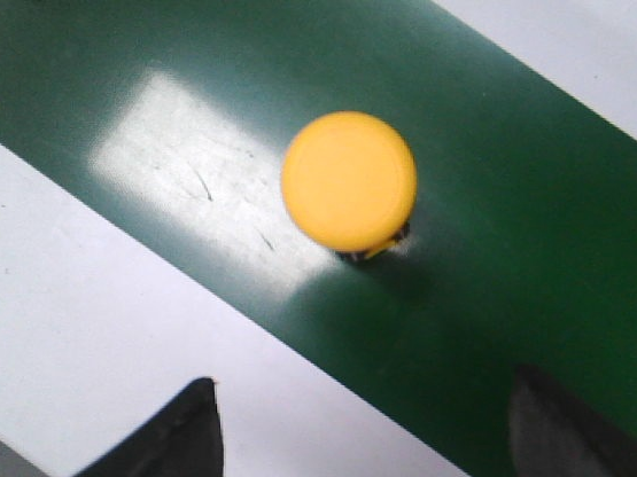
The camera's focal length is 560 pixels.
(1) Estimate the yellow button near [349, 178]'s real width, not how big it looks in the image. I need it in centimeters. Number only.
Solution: 2.8
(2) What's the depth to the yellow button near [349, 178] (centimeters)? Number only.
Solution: 11.5
